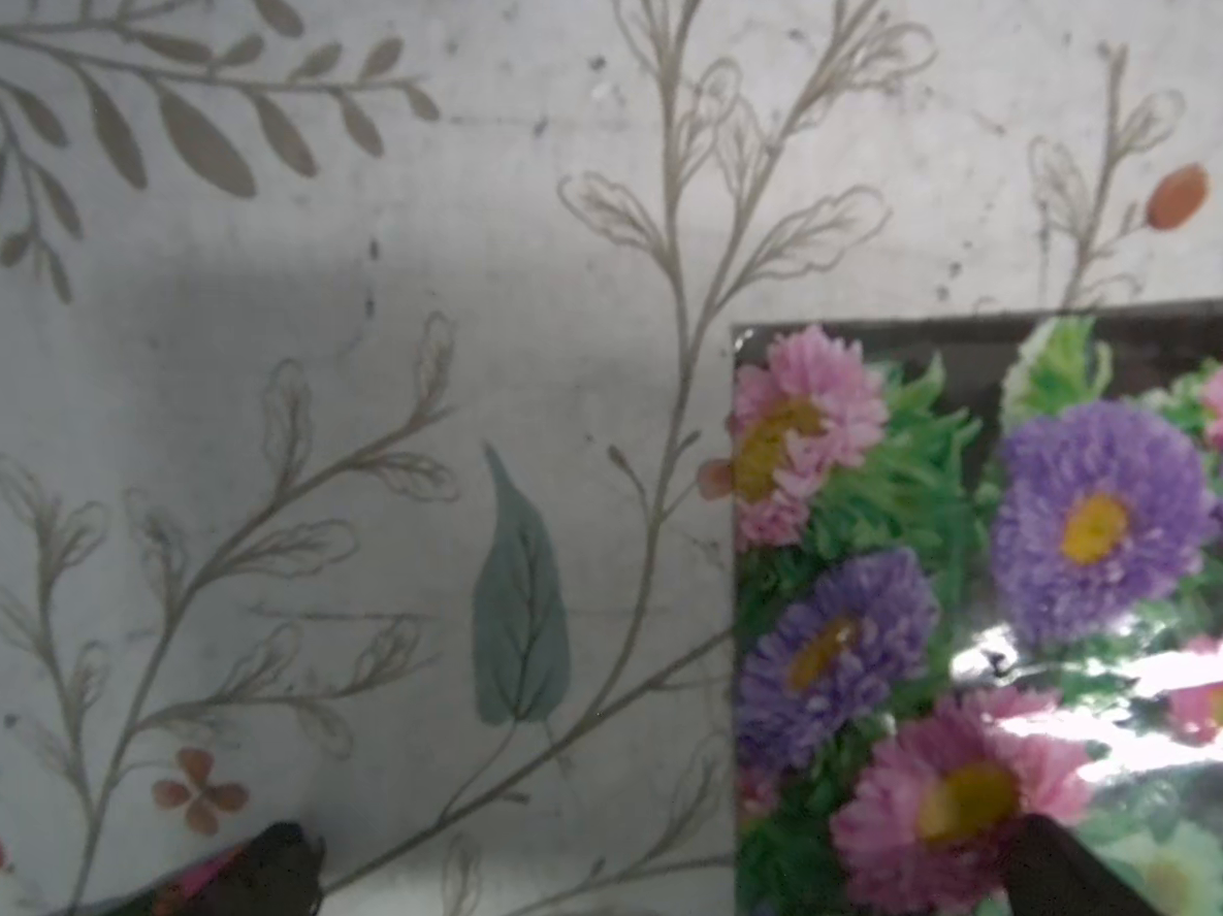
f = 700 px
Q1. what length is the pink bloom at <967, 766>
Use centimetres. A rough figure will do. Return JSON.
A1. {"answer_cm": 4}

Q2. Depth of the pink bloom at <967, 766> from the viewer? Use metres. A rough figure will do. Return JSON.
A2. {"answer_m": 0.09}

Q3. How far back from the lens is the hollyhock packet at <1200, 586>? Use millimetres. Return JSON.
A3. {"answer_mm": 90}

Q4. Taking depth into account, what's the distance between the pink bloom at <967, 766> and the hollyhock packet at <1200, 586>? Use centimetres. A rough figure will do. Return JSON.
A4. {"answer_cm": 4}

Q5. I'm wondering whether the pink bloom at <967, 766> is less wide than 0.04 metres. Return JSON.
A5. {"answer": true}

